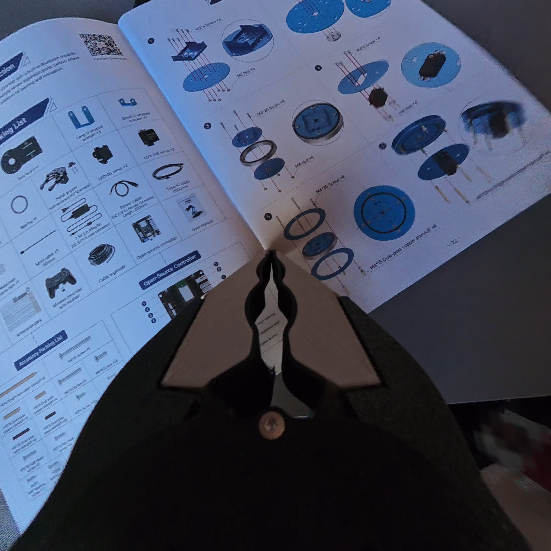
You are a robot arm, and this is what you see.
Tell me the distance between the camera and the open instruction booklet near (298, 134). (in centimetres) 16.8
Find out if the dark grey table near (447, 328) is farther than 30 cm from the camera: no
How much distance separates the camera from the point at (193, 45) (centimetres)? 18.1
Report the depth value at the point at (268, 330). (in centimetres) 14.7
